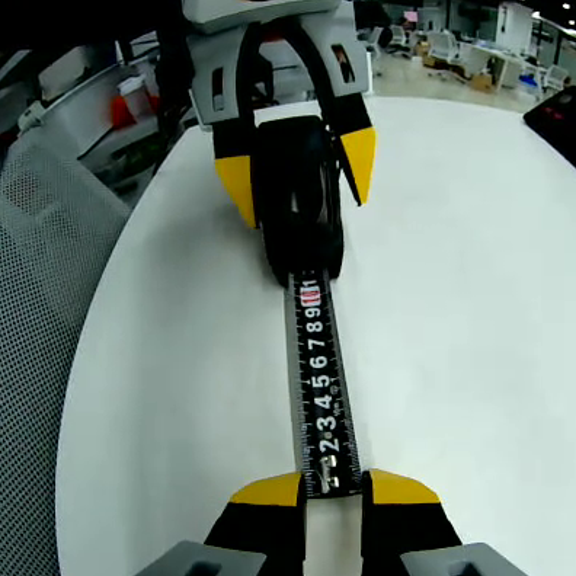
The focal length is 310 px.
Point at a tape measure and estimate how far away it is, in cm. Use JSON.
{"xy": [329, 463], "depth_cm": 11.6}
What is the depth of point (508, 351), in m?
0.15
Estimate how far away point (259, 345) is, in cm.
15.9
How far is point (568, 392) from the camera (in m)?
0.13
